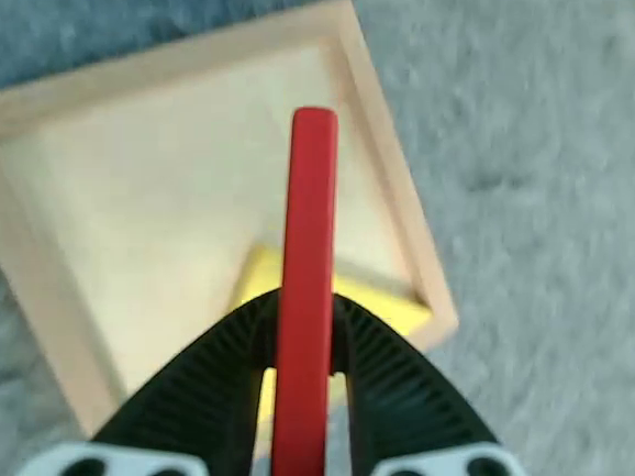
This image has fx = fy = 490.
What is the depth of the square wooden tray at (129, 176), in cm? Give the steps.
Physical size ~ 12.1 cm
Edge pixels: (7, 276), (406, 164)
Apparent size = sqrt((406 - 7)**2 + (276 - 164)**2) = 414 px
Distance from the camera = focal length * physical size / apparent size = 490 * 12.1 / 414 = 14.3 cm
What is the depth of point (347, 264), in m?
0.170
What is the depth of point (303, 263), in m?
0.091
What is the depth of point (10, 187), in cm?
12.5
